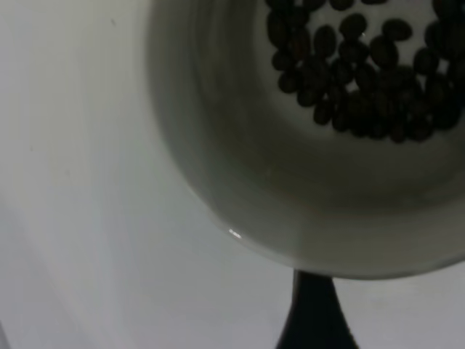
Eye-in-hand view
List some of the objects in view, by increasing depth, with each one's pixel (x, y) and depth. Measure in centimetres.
1. dark brown coffee bean: [354, 25]; 16.9 cm
2. dark brown coffee bean: [297, 17]; 17.5 cm

